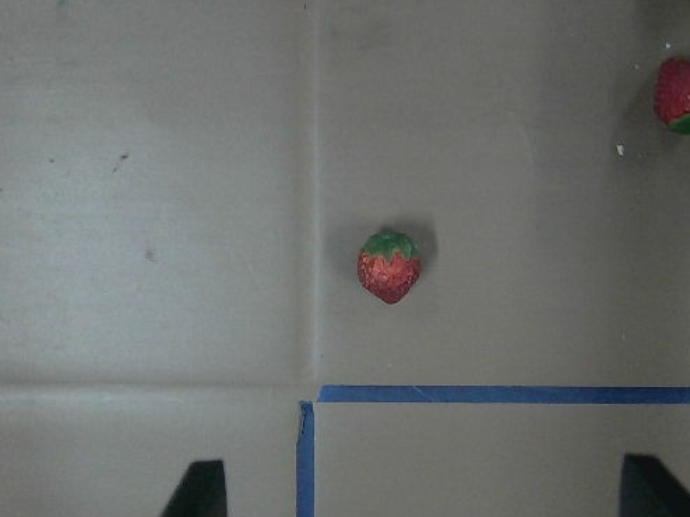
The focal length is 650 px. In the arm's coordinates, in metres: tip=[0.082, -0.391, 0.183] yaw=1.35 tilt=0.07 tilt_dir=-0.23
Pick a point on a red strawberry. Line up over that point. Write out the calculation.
Red strawberry: at (388, 266)
Where the gripper would land: (397, 301)
Gap right in the picture ≈ -0.003 m
Gap up in the picture ≈ 0.020 m
Picture right, in the arm's axes = (cos(yaw), sin(yaw)) = (cos(1.35), sin(1.35)) = (0.219, 0.976)
Picture up, in the arm's axes = (-sin(yaw), cos(yaw)) = (-0.976, 0.219)
Move = gap right × picture right + gap up × picture up = -0.003 × (0.219, 0.976) + 0.020 × (-0.976, 0.219) = (-0.020, 0.001) m
New position = tip + move = (0.082, -0.391) + (-0.020, 0.001) = (0.062, -0.390) m
Length of the move = √((-0.020)² + 0.001²) = 0.02002 m
Lined up already (within 0.02 m)? 0.02002 ≥ 0.02, so no
